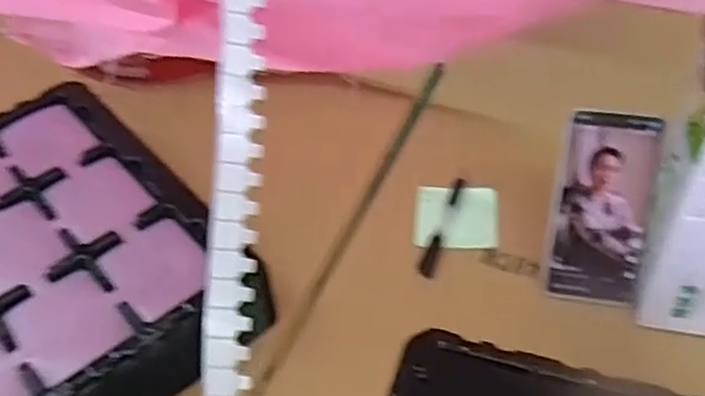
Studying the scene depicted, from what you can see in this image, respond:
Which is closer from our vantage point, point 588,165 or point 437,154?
point 588,165

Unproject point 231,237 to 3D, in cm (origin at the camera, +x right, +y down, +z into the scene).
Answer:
(-8.3, 2.7, 51.3)

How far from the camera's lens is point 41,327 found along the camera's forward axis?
57.8 cm

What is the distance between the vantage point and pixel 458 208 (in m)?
0.723

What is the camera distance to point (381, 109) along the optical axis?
82.8 centimetres

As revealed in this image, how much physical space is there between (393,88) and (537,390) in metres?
0.397

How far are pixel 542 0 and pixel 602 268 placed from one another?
0.939 ft

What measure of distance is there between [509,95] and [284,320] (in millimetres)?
368

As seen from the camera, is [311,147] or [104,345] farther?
[311,147]

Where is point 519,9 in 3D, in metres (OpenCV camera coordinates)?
(0.173, -0.194, 0.769)

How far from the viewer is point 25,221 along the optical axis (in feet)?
2.122

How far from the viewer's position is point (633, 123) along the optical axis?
601mm

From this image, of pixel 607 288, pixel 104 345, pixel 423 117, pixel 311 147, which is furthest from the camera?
pixel 423 117

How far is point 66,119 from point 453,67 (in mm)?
411

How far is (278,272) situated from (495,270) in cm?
19.6

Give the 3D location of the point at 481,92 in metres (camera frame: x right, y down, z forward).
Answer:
(0.144, -0.118, 0.835)

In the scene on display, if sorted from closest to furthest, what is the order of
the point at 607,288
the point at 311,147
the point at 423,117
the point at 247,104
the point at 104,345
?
1. the point at 247,104
2. the point at 104,345
3. the point at 607,288
4. the point at 311,147
5. the point at 423,117

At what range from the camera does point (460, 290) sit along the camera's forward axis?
2.198 feet

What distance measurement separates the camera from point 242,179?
1.676ft

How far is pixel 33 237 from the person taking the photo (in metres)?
0.633

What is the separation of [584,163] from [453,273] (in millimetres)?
154

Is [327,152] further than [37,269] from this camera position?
Yes

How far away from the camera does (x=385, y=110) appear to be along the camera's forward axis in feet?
2.707
